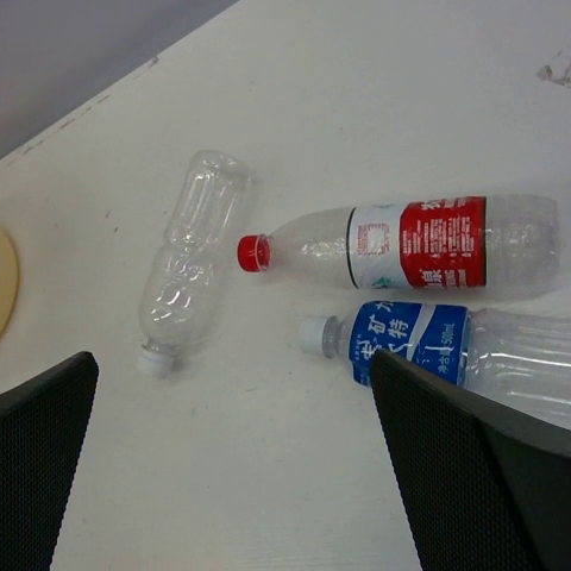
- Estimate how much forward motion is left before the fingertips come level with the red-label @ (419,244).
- about 14.0 centimetres
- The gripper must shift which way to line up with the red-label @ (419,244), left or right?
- right
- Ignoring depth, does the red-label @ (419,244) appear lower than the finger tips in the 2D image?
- no
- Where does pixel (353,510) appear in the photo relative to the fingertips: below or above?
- below
